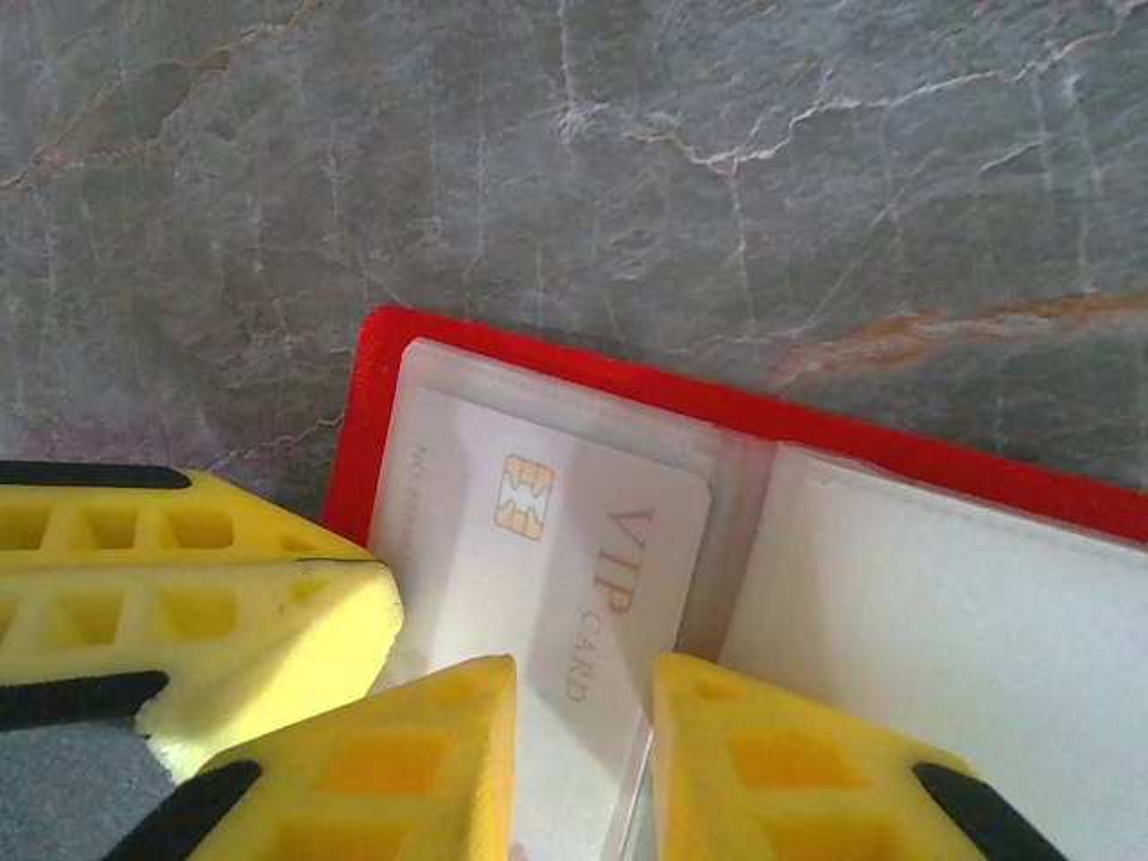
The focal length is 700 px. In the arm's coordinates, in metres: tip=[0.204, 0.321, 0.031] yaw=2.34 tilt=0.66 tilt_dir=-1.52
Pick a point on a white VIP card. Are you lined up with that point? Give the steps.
White VIP card: pixel (574, 537)
Spot straight below the gripper: (610, 669)
Error right in the picture ≈ -0.006 m
Error up in the picture ≈ 0.018 m
Picture right, in the arm's axes = (cos(yaw), sin(yaw)) = (cos(2.34), sin(2.34)) = (-0.696, 0.718)
Picture up, in the arm's axes = (-sin(yaw), cos(yaw)) = (-0.718, -0.696)
Move = error right · picture right + error up · picture up = -0.006 · (-0.696, 0.718) + 0.018 · (-0.718, -0.696) = (-0.009, -0.017) m
Goal = tip + move = (0.204, 0.321) + (-0.009, -0.017) = (0.195, 0.304) m
Length of the move = √((-0.009)² + (-0.017)²) = 0.019 m
Lined up (within 0.02 m)? 0.019 < 0.02, so yes
